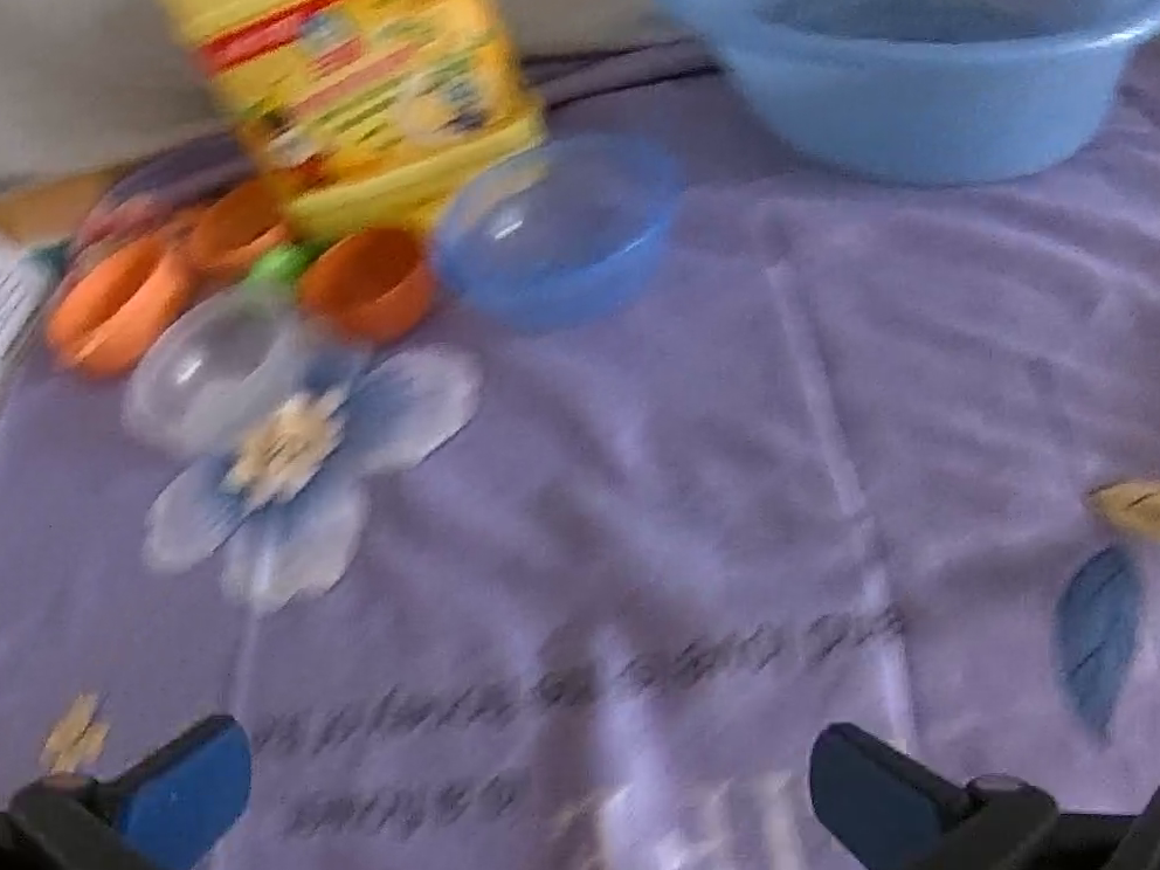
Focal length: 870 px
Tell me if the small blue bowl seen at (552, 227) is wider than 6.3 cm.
Yes
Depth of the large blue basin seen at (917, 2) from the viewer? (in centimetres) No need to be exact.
42 cm
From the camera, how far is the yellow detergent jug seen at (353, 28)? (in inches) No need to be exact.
14 in
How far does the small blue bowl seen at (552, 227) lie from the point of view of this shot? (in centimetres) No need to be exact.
40 cm
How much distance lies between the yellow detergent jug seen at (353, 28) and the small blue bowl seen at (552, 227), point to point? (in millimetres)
139 mm
